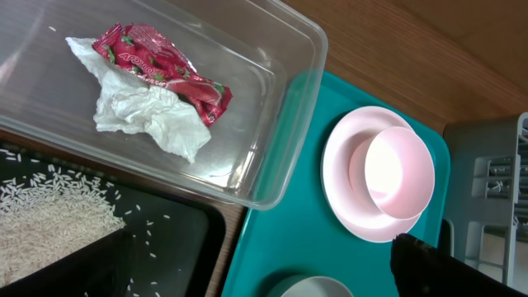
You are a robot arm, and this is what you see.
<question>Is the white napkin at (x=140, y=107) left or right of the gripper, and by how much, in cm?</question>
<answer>11.8 cm left</answer>
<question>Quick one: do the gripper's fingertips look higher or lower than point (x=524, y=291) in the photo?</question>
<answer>Higher</answer>
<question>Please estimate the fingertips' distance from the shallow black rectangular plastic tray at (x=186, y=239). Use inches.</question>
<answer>~8.8 in</answer>
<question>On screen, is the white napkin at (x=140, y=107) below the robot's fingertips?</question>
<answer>No</answer>
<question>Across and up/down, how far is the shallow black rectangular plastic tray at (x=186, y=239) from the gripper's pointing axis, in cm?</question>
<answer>8.5 cm left / 14.4 cm down</answer>
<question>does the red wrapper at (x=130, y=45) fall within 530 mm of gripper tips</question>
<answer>Yes</answer>
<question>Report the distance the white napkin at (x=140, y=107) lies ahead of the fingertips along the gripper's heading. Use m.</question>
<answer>~0.176 m</answer>
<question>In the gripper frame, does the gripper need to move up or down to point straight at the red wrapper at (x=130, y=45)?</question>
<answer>Up</answer>
